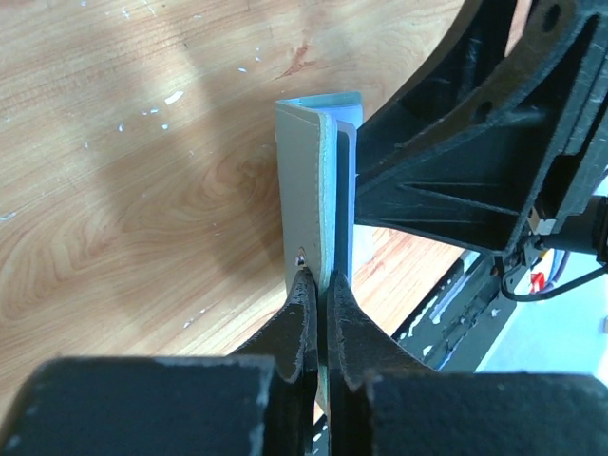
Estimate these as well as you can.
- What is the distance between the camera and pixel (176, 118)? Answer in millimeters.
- 184 mm.
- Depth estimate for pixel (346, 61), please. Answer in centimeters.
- 24.2 cm.
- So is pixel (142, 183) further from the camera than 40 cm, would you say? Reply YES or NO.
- NO.
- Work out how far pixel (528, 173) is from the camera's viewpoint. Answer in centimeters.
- 14.6 cm.
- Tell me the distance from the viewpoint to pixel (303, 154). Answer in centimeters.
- 12.8 cm.
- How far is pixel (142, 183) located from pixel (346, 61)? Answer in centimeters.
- 13.9 cm.
